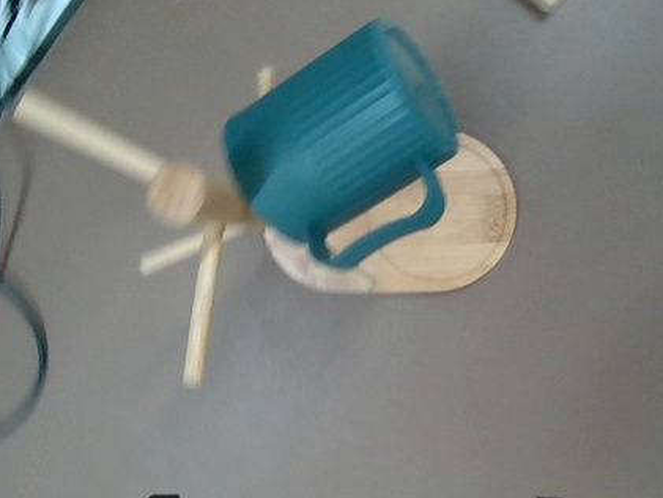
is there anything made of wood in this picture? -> yes, there's a wooden stand with pegs on it.
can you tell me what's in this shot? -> a teal ribbed mug is tilted by a wooden peg stand with a rounded base, on a plain grey surface.
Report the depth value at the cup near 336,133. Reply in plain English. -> That's 293 millimeters.
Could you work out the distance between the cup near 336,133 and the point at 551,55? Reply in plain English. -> Just about 316 millimeters.
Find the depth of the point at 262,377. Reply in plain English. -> It's roughly 562 millimeters from the lens.
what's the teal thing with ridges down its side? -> it's a mug with a handle.
